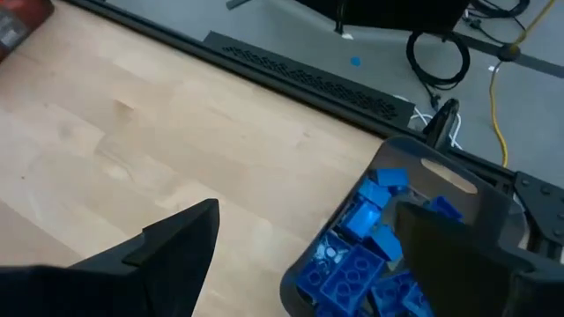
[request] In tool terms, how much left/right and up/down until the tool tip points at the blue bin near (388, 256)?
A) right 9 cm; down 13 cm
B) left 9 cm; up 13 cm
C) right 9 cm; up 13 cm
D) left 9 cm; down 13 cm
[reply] A
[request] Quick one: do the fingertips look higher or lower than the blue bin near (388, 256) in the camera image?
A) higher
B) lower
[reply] A
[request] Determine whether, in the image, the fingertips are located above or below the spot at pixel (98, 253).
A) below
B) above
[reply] B
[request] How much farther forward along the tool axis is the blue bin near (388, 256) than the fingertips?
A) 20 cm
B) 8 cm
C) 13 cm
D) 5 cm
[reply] C
